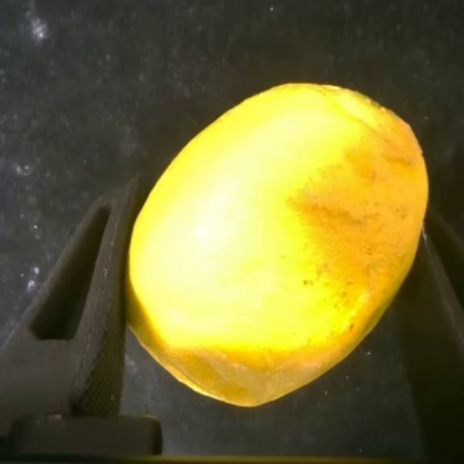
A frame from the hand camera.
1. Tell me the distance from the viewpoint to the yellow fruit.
Approximately 8 centimetres
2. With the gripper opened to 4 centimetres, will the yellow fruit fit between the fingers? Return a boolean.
False
